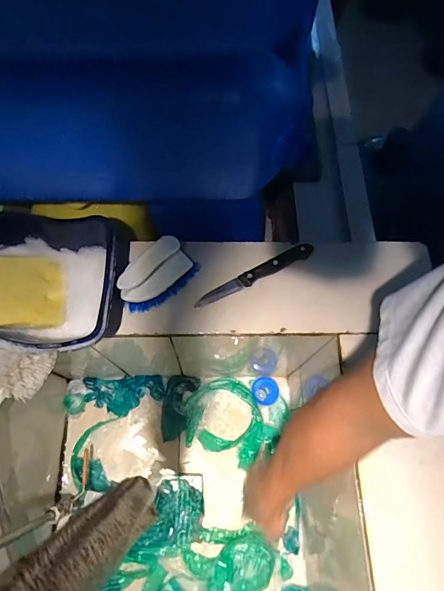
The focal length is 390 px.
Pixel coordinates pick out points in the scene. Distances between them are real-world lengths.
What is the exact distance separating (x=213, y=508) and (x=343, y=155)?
737mm

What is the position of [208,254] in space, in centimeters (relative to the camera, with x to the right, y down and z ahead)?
(-2.0, -5.9, 55.7)

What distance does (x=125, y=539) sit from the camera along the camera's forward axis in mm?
318

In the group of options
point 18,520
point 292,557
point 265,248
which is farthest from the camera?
point 292,557

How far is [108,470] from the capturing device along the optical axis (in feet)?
2.548

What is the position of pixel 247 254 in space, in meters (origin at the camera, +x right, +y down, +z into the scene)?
(0.036, -0.059, 0.557)

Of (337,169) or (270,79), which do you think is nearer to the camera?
(270,79)

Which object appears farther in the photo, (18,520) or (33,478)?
(33,478)

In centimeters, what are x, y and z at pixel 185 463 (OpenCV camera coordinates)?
(-7.3, 33.5, 79.0)

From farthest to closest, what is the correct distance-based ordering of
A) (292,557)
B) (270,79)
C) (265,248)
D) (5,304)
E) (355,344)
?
(292,557) → (265,248) → (355,344) → (5,304) → (270,79)

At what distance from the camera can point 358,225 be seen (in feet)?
2.420

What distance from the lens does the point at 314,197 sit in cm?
76.3

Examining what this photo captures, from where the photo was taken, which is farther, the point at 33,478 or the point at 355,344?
the point at 33,478

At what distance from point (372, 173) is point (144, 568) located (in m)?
1.023

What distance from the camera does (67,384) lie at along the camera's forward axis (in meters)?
0.816

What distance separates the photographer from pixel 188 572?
72.1 centimetres

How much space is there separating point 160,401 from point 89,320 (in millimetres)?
388

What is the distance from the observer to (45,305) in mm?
476

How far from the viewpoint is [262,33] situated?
0.454m

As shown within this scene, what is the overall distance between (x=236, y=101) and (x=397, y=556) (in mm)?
496

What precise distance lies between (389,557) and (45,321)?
0.466 metres

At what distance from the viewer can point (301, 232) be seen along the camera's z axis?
2.455 feet

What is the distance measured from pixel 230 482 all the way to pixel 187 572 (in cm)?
16.6
